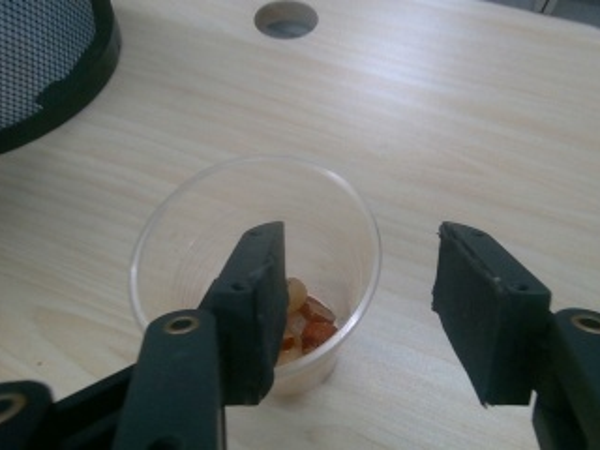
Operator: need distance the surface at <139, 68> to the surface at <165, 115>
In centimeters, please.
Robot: Somewhere around 5.2 centimeters.
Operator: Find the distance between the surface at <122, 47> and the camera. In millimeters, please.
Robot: About 307 millimeters from the camera.
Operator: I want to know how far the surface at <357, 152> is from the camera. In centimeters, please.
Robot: It's about 25.4 centimeters away.
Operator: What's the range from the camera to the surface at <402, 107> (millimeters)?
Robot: Somewhere near 270 millimeters.
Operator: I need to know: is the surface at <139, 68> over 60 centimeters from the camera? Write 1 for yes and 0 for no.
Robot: 0
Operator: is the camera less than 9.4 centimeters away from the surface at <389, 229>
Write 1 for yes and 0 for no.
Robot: 0
